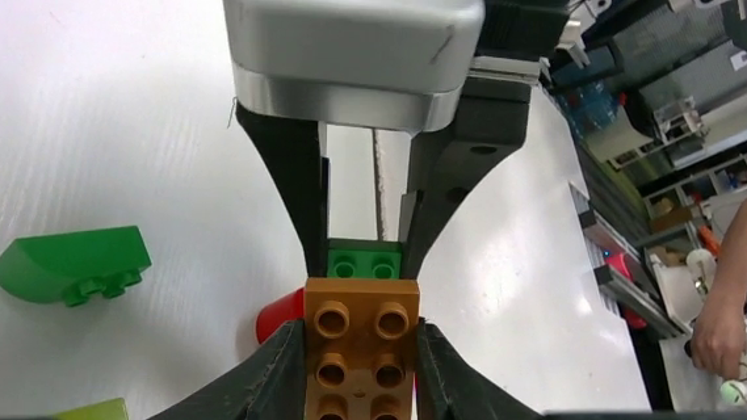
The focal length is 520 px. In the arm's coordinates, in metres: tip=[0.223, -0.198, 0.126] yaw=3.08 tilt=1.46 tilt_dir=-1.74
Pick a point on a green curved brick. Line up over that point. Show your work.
Green curved brick: pixel (72, 267)
Going straight down, the gripper lands at: (362, 337)
Gap right in the image ~ -0.060 m
Gap up in the image ~ 0.043 m
Image right, in the arm's axes = (cos(yaw), sin(yaw)) = (cos(3.08), sin(3.08)) = (-0.998, 0.062)
Image up, in the arm's axes = (-sin(yaw), cos(yaw)) = (-0.062, -0.998)
Move = gap right * image right + gap up * image up = -0.060 * (-0.998, 0.062) + 0.043 * (-0.062, -0.998) = (0.057, -0.047) m
Target = tip + move = (0.223, -0.198) + (0.057, -0.047) = (0.280, -0.245) m
Distance to move = sqrt(0.057**2 + (-0.047)**2) = 0.074 m
Lined up already (within 0.02 m)? 0.074 >= 0.02, so no
